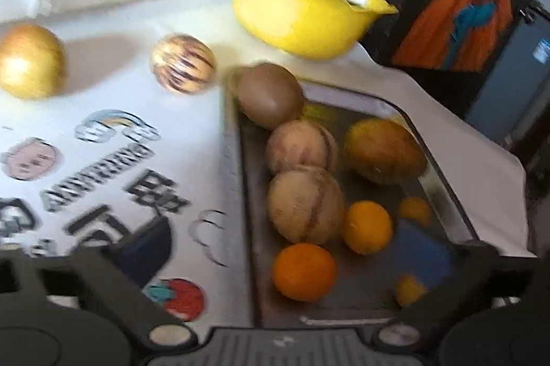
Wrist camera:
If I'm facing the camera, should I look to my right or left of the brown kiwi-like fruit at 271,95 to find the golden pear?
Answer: right
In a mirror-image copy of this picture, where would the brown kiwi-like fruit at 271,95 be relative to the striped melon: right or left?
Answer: left
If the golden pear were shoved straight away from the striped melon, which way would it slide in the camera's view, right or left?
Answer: left
